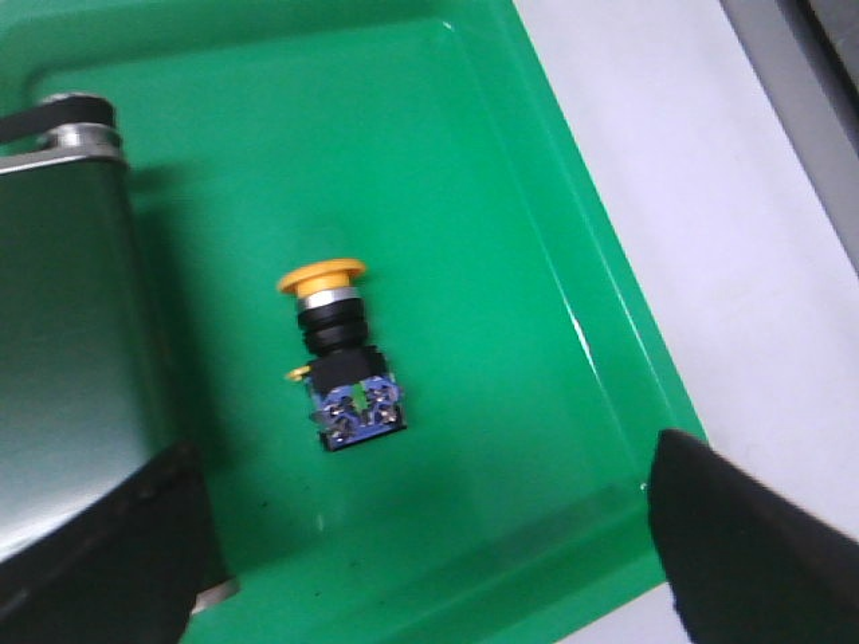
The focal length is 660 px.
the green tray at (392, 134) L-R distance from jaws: 22 millimeters left
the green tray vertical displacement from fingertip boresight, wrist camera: 33 millimeters up
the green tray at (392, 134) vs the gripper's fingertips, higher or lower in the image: higher
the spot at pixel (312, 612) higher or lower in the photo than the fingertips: lower
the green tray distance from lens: 354 millimeters
